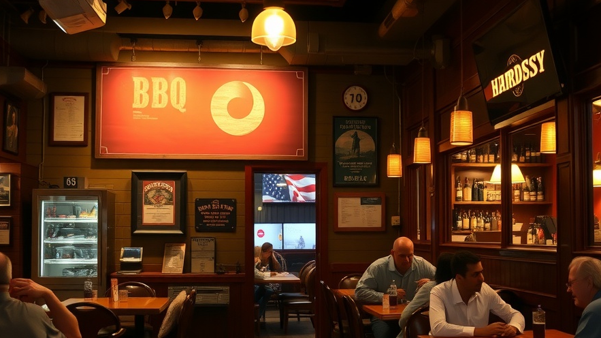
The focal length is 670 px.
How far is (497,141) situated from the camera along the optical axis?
629cm

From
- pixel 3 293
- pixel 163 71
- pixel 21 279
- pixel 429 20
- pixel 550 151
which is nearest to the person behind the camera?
pixel 3 293

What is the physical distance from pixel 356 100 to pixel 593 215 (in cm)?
446

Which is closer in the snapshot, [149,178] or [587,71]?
[587,71]

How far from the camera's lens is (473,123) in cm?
651

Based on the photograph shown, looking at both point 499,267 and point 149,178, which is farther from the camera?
point 149,178

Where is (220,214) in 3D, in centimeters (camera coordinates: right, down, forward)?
(-100, 57, 838)

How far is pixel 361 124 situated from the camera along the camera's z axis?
8.68 meters

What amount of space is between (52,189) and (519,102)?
5254 mm

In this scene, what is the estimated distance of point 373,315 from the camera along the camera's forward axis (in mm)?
5744

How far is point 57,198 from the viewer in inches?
304

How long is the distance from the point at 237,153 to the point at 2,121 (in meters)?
2.71

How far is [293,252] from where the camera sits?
551 inches

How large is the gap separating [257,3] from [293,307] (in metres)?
4.79

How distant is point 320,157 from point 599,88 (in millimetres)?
4554

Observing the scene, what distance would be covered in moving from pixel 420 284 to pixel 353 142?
2931 mm

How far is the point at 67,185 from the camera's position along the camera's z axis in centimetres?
788

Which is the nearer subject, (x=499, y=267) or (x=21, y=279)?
(x=21, y=279)

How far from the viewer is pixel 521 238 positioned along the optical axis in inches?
228

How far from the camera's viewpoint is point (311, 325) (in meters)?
11.0

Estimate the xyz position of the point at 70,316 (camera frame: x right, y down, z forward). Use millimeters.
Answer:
(-1287, 824, 3734)

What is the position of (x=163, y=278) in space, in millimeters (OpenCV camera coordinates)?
(-1662, 1321, 8066)

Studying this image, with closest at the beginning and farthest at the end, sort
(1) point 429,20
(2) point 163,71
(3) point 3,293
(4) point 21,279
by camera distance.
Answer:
1. (3) point 3,293
2. (4) point 21,279
3. (1) point 429,20
4. (2) point 163,71
